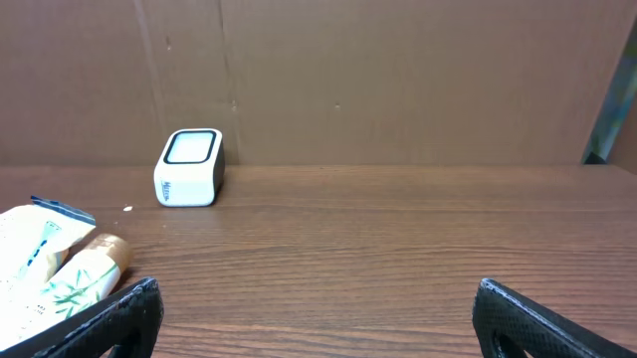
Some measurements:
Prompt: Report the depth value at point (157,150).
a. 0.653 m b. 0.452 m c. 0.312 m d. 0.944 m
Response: a

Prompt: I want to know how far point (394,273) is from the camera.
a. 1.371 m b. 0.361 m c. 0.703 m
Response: b

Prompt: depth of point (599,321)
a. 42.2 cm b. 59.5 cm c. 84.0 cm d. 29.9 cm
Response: d

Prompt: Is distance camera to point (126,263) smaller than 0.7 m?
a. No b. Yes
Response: b

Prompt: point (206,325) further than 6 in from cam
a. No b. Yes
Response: b

